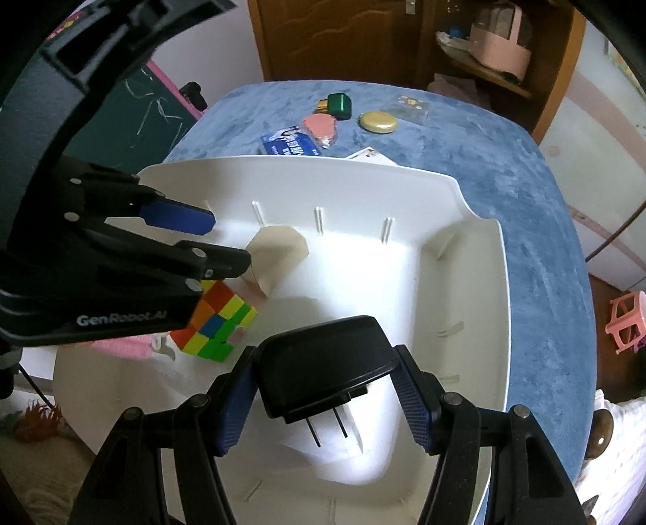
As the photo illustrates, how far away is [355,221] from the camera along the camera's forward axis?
204 mm

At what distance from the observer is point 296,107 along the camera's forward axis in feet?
1.113

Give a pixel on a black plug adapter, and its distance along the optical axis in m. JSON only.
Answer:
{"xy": [323, 364], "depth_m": 0.094}

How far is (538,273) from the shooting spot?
20.0 centimetres

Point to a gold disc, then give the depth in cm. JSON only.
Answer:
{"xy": [378, 121], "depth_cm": 28.6}

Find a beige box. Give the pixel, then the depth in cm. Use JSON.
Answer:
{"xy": [277, 253], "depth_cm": 19.6}

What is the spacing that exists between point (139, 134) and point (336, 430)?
0.643 metres

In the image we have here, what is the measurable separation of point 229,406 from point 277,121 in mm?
389

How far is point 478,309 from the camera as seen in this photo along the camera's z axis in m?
0.135

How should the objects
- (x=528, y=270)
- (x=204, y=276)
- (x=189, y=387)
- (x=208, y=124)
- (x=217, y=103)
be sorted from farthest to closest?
(x=217, y=103) → (x=208, y=124) → (x=528, y=270) → (x=189, y=387) → (x=204, y=276)

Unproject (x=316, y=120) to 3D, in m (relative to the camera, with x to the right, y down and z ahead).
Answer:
(-0.015, -0.228, 0.292)

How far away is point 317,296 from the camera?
0.206 meters

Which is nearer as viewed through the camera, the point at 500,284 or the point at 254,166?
the point at 500,284

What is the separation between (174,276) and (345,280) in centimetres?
15.2

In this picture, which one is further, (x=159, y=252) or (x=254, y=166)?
(x=254, y=166)

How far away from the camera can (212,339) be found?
162 mm

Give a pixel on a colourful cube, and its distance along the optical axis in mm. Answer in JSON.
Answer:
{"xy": [214, 323], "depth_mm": 156}

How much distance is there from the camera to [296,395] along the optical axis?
0.087m

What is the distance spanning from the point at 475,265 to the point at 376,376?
111 mm

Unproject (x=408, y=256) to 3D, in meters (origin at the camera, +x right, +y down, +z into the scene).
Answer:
(0.074, -0.026, 0.215)

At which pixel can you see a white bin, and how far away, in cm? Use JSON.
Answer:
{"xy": [485, 259], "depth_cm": 13.6}

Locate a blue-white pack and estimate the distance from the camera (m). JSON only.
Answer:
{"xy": [289, 143], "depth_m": 0.244}

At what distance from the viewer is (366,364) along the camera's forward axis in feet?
0.309
